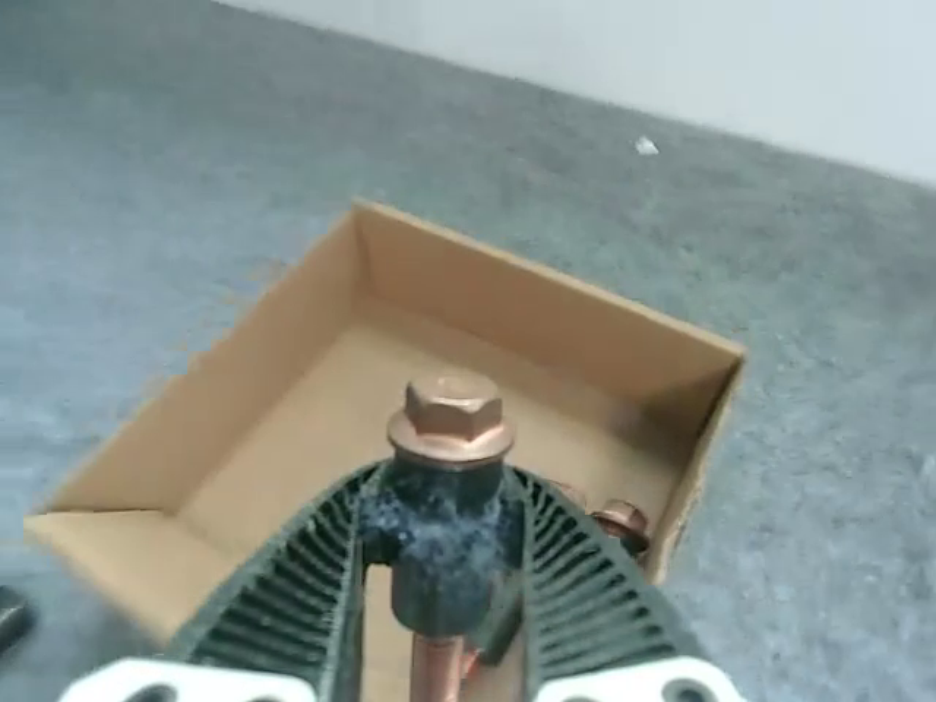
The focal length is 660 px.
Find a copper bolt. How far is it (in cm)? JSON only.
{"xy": [449, 423], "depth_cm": 10.0}
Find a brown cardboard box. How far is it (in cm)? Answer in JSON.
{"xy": [616, 388], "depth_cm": 24.6}
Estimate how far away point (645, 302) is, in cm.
28.5
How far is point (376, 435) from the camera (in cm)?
24.7
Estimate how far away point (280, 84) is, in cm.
39.7
